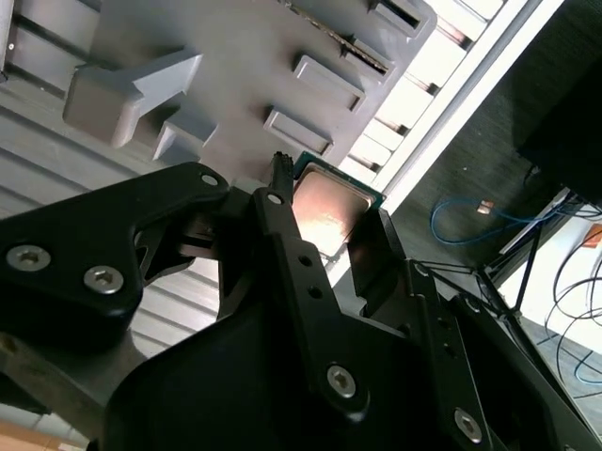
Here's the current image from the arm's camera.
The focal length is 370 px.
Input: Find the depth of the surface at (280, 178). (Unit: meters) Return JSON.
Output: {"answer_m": 0.133}
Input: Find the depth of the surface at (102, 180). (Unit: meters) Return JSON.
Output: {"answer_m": 0.348}
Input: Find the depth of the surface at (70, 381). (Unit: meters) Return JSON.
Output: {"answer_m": 0.061}
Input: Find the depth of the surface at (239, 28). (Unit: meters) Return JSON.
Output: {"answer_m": 0.276}
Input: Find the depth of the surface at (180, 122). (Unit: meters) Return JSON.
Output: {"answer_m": 0.284}
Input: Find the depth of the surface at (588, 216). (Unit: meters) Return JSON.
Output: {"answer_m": 1.157}
